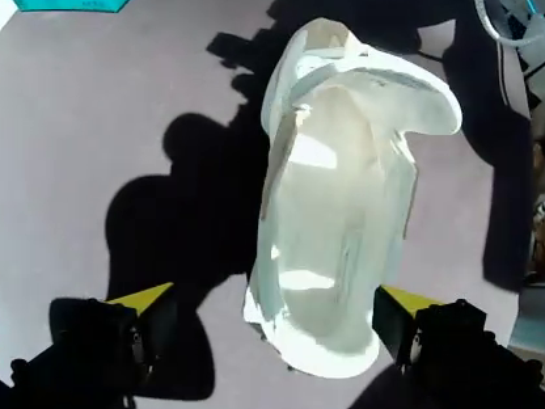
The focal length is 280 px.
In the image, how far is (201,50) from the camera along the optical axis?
0.26m

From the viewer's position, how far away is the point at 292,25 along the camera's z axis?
0.28 m

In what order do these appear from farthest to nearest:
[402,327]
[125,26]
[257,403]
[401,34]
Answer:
1. [401,34]
2. [125,26]
3. [257,403]
4. [402,327]

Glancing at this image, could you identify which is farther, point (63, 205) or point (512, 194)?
point (512, 194)

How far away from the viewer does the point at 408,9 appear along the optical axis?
0.30 metres

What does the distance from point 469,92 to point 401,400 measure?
1.283 ft

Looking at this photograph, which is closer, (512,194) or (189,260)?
(189,260)

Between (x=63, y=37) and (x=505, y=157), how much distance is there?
63.6 cm

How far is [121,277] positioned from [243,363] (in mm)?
133

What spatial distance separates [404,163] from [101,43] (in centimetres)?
35.5

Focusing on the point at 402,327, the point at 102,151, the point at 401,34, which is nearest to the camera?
the point at 402,327

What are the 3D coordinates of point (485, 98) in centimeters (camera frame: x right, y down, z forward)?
(30.3, -14.4, 28.7)

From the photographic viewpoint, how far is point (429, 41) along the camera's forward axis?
0.29 metres

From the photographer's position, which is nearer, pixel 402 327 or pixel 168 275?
pixel 402 327

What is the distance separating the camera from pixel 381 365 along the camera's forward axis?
0.22m

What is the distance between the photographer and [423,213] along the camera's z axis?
0.25m

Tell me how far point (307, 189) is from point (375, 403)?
0.761 ft

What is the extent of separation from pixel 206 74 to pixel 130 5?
18.2 centimetres

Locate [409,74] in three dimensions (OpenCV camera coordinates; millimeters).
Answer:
(49, -45, 82)

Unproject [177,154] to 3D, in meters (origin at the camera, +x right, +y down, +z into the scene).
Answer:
(-0.087, -0.045, 0.241)

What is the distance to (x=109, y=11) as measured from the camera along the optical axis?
0.26 metres

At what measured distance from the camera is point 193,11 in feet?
0.88

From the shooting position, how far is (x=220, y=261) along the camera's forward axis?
0.23 metres
